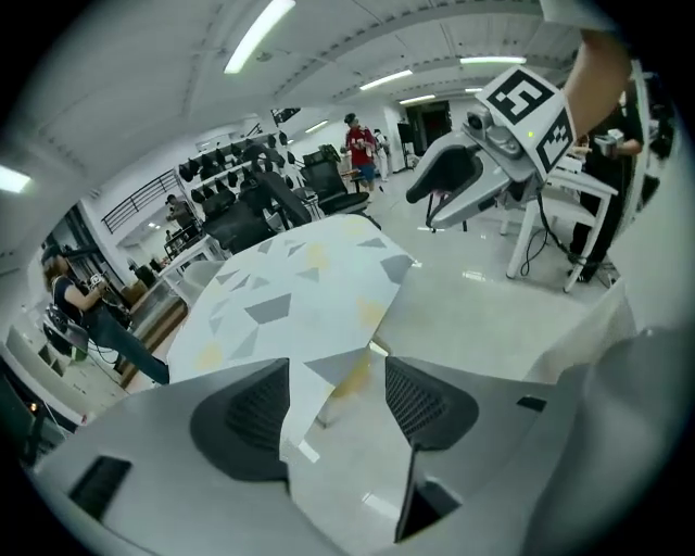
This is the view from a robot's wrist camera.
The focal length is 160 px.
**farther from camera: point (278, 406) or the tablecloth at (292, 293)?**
The tablecloth at (292, 293).

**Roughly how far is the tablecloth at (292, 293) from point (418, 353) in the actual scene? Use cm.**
75.8 cm.

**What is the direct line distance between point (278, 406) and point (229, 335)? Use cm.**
26.2 cm.

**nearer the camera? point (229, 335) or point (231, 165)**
Point (229, 335).

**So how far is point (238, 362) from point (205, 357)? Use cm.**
10.1 cm.

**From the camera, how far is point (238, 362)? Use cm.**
21.5 cm.

